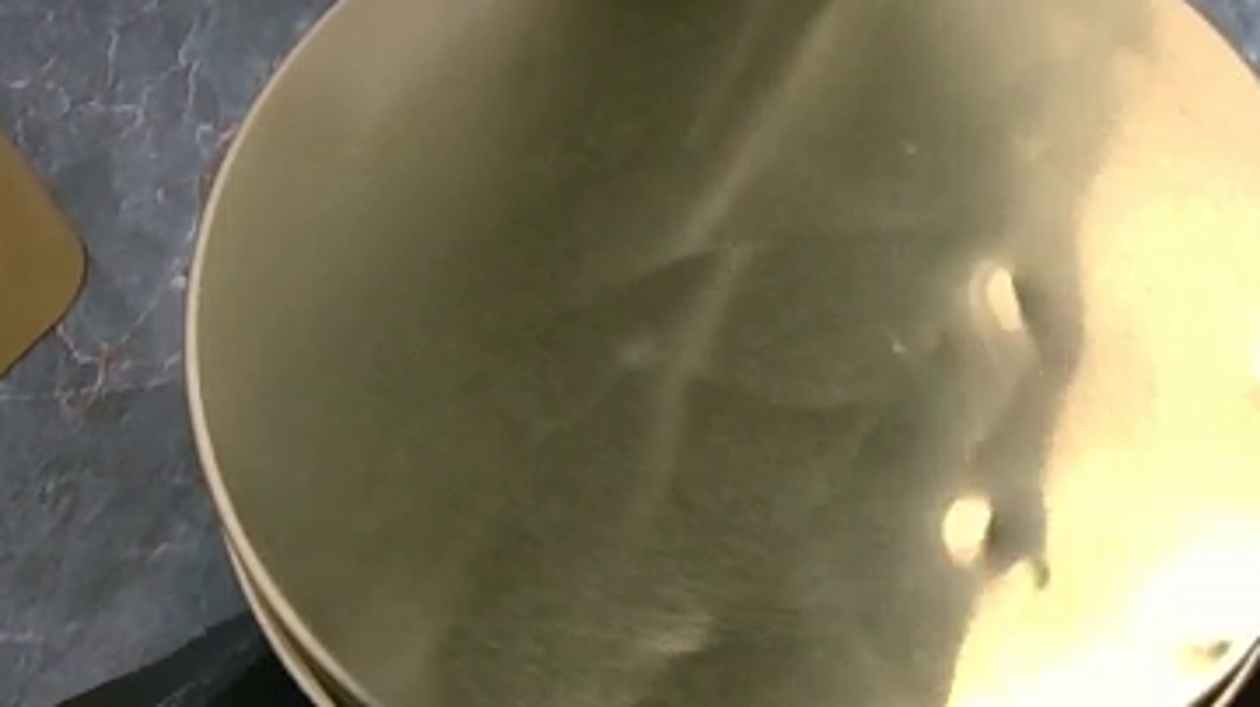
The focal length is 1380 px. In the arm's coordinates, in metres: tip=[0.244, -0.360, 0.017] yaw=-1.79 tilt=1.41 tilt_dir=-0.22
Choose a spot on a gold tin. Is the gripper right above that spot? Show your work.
Gold tin: at (761, 334)
Spot straight below the gripper: (765, 575)
Offset right in the image ≈ 0.002 m
Offset up in the image ≈ -0.009 m, after correcting for the viewing angle (in raw pixels, the point is above the landing spot)
Image right, in the arm's axes = (cos(yaw), sin(yaw)) = (cos(-1.79), sin(-1.79)) = (-0.217, -0.976)
Image up, in the arm's axes = (-sin(yaw), cos(yaw)) = (0.976, -0.217)
Move = offset right × image right + offset up × image up = 0.002 × (-0.217, -0.976) + (-0.009) × (0.976, -0.217) = (-0.009, 0.000) m
Goal = tip + move = (0.244, -0.360) + (-0.009, 0.000) = (0.235, -0.360) m
Length of the move = √((-0.009)² + 0.000²) = 0.009 m
Lined up (within 0.02 m)? 0.009 < 0.02, so yes
